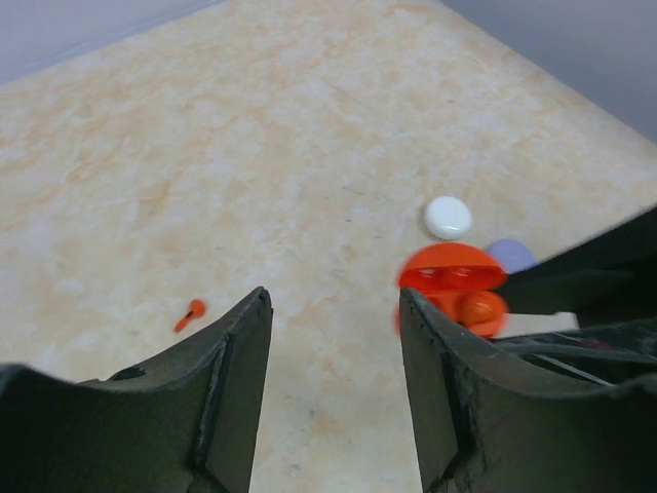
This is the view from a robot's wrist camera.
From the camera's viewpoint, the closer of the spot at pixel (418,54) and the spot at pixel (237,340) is the spot at pixel (237,340).
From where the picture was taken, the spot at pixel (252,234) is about 40.0 cm away.
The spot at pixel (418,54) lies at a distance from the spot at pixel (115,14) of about 40.5 cm.
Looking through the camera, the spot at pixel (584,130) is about 52.0 cm away.
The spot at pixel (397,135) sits 48.5 cm from the camera.
